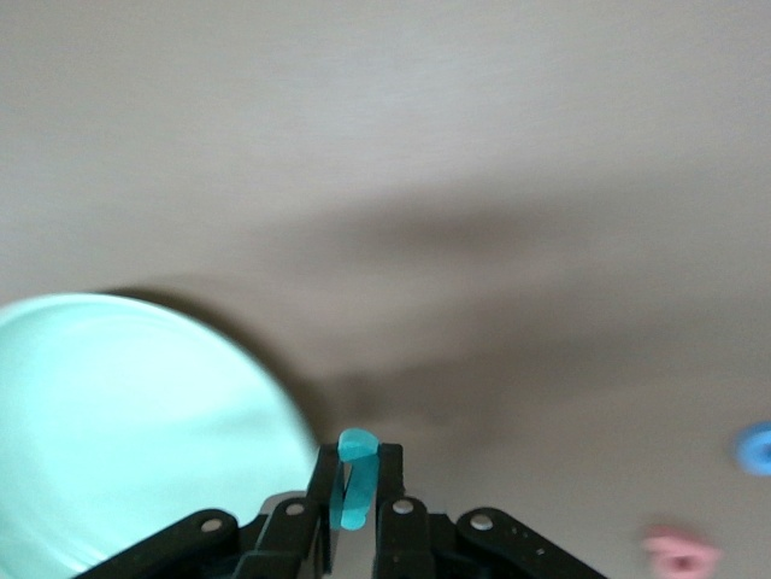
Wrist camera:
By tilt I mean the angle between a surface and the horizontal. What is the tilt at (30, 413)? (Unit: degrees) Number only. 20
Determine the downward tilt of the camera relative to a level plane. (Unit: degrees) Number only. 75
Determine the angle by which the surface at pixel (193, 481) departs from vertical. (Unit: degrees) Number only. 89
